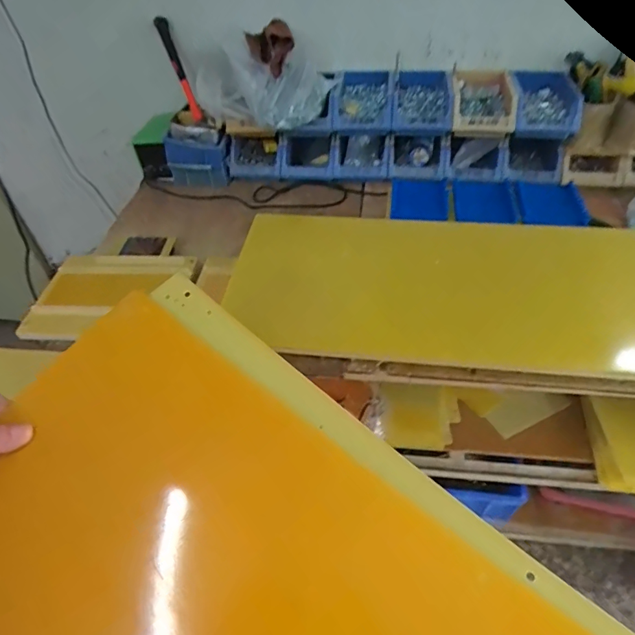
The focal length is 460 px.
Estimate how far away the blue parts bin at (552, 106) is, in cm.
100.1
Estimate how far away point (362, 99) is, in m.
1.037
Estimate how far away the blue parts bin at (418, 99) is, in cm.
105.8
